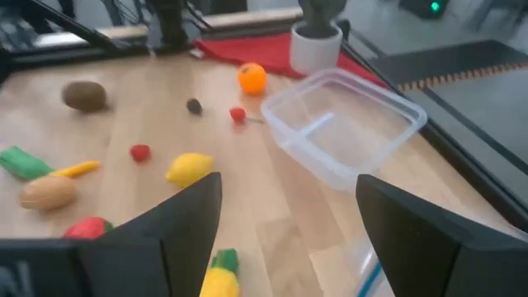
Q: With a depth crop keeping only points closer than some threshold, which of the yellow toy pineapple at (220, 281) or the orange at (252, 73) could be kept while the other is removed?
A: The yellow toy pineapple
Q: If the image is revealed gradually from the bottom up, which of the yellow toy pineapple or the orange at (252, 73) appears first?
A: The yellow toy pineapple
Q: The left gripper takes the container at (341, 122) and the right gripper takes the orange at (252, 73), both held across their width. Which gripper is closed further, left arm or right arm?
A: Right arm
Q: Flicking between left and right images of a stereo camera here, which would appear to jump more: the yellow toy pineapple or the orange at (252, 73)?
A: The yellow toy pineapple
